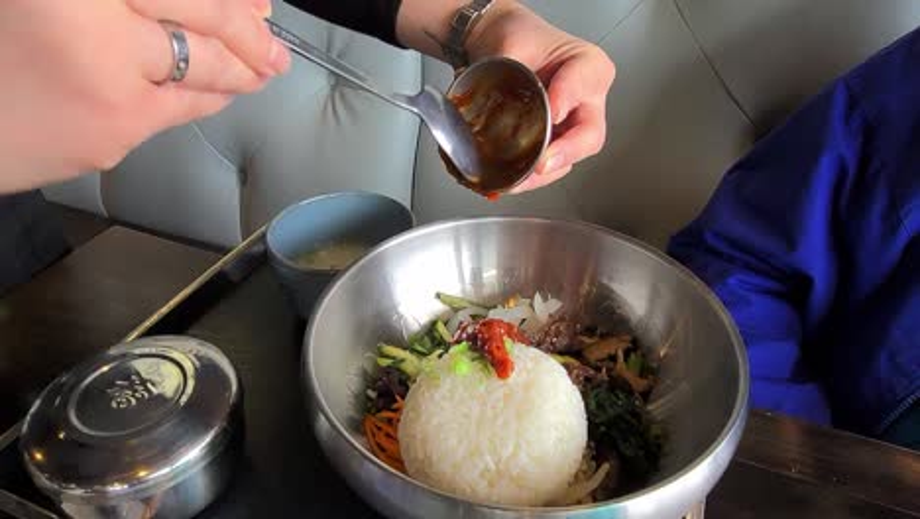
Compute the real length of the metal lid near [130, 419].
around 0.096 m
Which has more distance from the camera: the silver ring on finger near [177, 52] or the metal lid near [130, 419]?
the metal lid
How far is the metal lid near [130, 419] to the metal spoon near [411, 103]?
around 0.194 m
